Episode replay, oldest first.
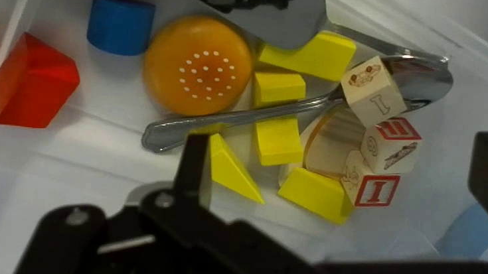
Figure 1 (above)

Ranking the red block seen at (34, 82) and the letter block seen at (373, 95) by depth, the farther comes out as the letter block.
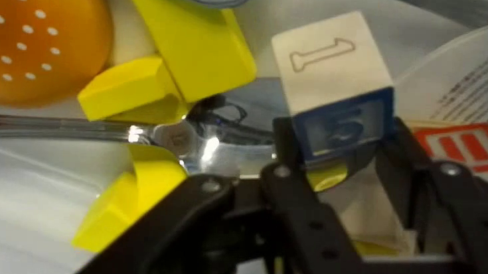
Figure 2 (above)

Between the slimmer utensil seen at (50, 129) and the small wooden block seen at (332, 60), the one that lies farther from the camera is the slimmer utensil.
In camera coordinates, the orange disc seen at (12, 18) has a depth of 17 cm.
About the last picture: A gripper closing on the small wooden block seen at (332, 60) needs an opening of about 3 cm.
